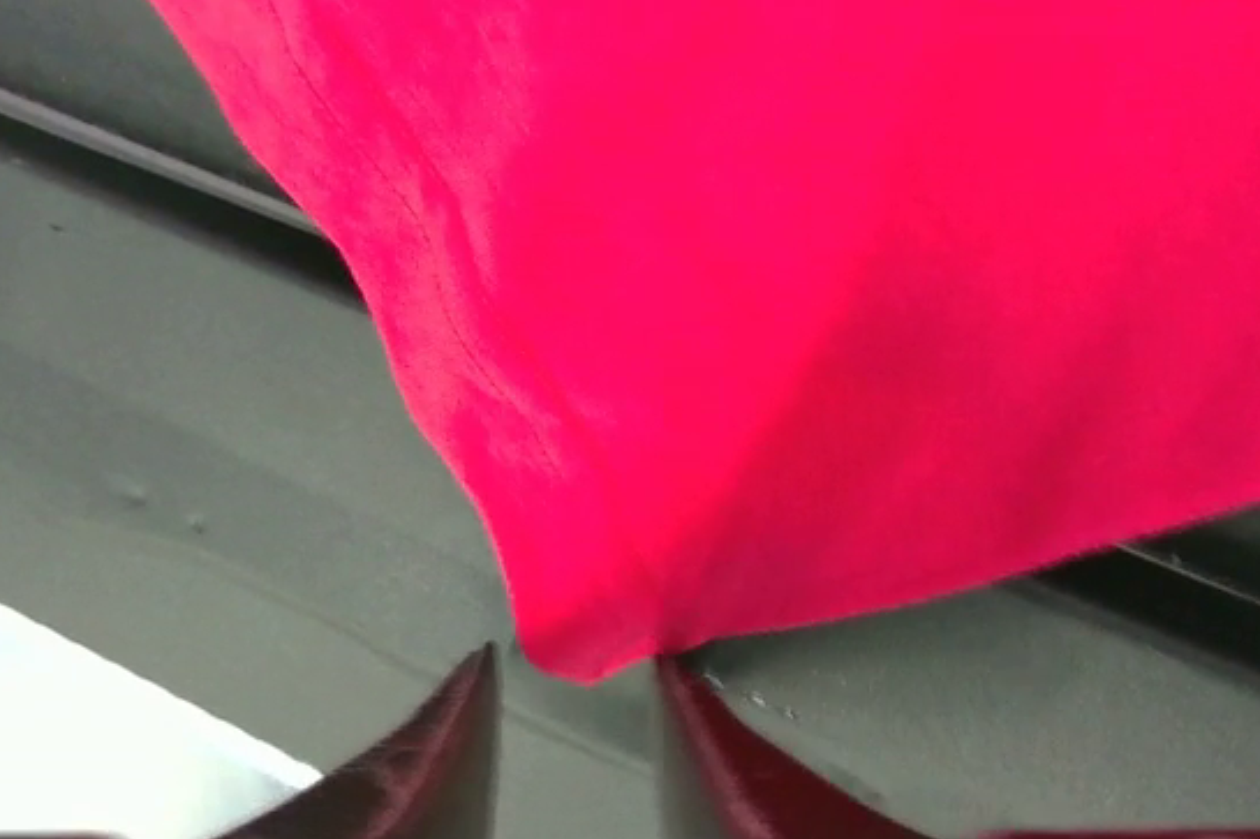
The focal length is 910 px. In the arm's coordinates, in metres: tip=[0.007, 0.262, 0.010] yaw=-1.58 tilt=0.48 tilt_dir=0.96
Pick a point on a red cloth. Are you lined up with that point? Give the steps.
Red cloth: at (798, 306)
Spot straight below the gripper: (573, 671)
Offset right in the image ≈ 0.028 m
Offset up in the image ≈ 0.066 m
Image right, in the arm's axes = (cos(yaw), sin(yaw)) = (cos(-1.58), sin(-1.58)) = (-0.009, -1.000)
Image up, in the arm's axes = (-sin(yaw), cos(yaw)) = (1.000, -0.009)
Move = offset right · image right + offset up · image up = 0.028 · (-0.009, -1.000) + 0.066 · (1.000, -0.009) = (0.066, -0.029) m
New position = tip + move = (0.007, 0.262) + (0.066, -0.029) = (0.073, 0.233) m
Length of the move = √(0.066² + (-0.029)²) = 0.072 m
Lined up (within 0.02 m)? 0.072 ≥ 0.02, so no
